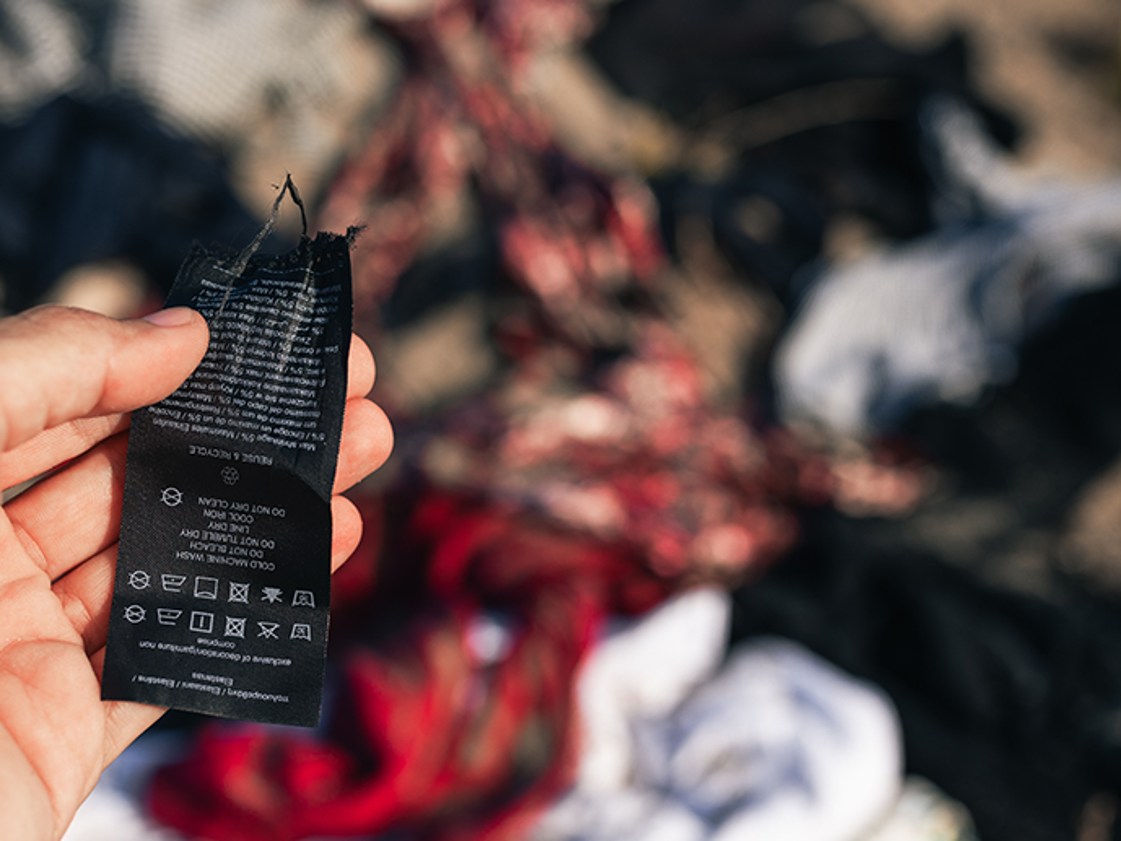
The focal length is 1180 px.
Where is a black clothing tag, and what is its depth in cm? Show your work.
Position in the image: (236, 496)
Opposite edges: (202, 710), (279, 257)
Size in pixels = sqrt((279 - 202)**2 + (710 - 257)**2) = 459 px
Actual size ~ 7.5 cm
Depth = focal length * actual size / size in pixels = 1180 * 7.5 / 459 = 19.3 cm
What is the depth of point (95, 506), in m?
0.207
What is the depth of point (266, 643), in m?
0.192
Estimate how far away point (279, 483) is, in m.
0.190
